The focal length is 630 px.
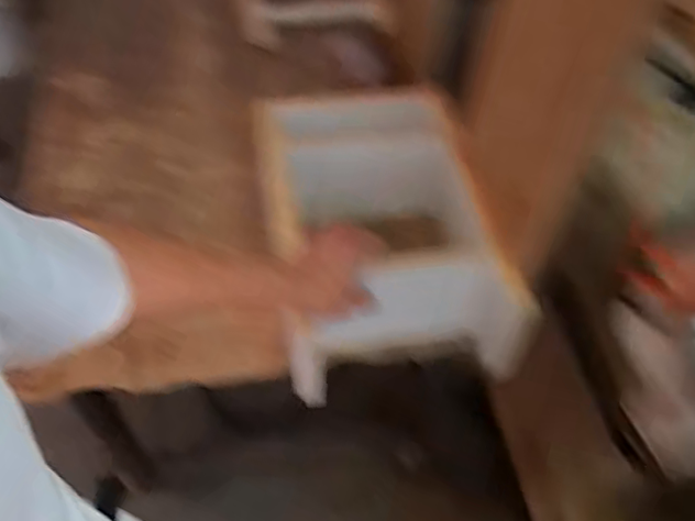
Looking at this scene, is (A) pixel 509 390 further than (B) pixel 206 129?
Yes

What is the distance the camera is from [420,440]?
147.8 centimetres

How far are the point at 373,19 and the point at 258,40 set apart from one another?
279 millimetres

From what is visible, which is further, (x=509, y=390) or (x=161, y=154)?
(x=509, y=390)

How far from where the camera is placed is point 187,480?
1368mm

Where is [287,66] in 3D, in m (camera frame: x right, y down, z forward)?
(-0.132, -0.426, 1.373)

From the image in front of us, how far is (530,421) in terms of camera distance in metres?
1.363

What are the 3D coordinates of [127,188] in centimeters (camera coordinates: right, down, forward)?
(-39.4, -12.9, 111.6)

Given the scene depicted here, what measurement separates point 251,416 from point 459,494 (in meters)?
0.523

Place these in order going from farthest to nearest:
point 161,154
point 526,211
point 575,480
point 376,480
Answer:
1. point 376,480
2. point 575,480
3. point 161,154
4. point 526,211

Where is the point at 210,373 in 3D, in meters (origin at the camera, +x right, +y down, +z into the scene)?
(-0.184, 0.151, 0.839)

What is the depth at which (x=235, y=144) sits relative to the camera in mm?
1129

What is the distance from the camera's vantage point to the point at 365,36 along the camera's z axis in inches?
55.40

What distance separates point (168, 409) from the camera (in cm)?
121.4

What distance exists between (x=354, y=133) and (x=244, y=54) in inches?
21.46

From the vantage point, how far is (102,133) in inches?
50.01

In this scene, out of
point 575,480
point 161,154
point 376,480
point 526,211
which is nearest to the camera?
point 526,211

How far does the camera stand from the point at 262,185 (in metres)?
1.096

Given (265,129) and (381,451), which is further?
(381,451)

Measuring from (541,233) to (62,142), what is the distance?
90.9 cm

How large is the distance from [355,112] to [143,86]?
619mm

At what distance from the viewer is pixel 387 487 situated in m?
1.455

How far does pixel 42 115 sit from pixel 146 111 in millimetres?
209
